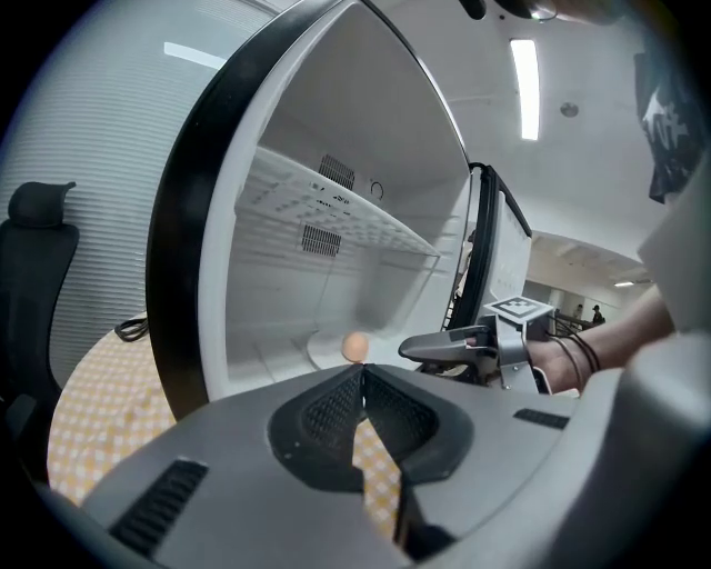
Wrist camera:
The estimated distance from the surface at 454,216 to the surface at 277,208 is 33.9 centimetres.
Between the surface at 277,351 and the surface at 310,245, the distance is 19.6 centimetres.
For the surface at 414,296 versus the surface at 277,208, closer to the camera is the surface at 277,208.
